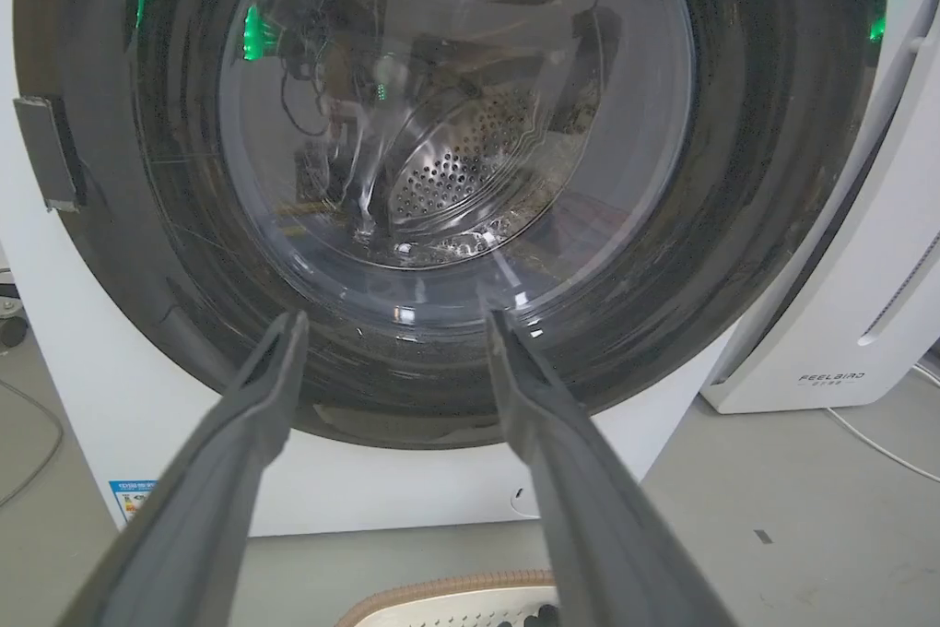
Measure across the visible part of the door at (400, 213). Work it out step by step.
Actual size: about 47.2 cm
Opposite edges: (76, 213), (816, 213)
Size in the image = 816 - 76 = 740 px
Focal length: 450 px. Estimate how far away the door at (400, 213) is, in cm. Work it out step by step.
Distance = focal length * actual size / size in the image = 450 * 47.2 / 740 = 28.7 cm
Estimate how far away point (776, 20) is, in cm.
24.4
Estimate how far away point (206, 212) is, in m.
0.289
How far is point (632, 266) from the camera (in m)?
0.347
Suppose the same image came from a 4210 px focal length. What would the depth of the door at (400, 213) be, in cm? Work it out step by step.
Distance = focal length * actual size / size in the image = 4210 * 47.2 / 740 = 268.5 cm
